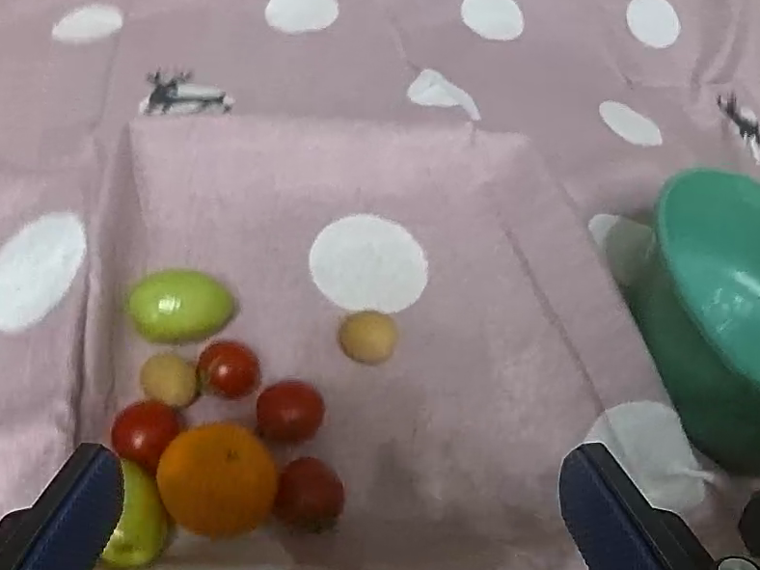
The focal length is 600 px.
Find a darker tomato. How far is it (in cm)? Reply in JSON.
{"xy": [229, 366], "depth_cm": 25.5}
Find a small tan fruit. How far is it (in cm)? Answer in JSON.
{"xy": [367, 337], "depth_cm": 28.1}
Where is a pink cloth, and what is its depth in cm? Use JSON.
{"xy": [464, 44], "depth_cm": 53.3}
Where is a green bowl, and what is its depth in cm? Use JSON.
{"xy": [747, 297], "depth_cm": 35.6}
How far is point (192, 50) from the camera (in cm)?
46.3
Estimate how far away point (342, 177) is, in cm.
36.5
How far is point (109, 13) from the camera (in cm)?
49.1
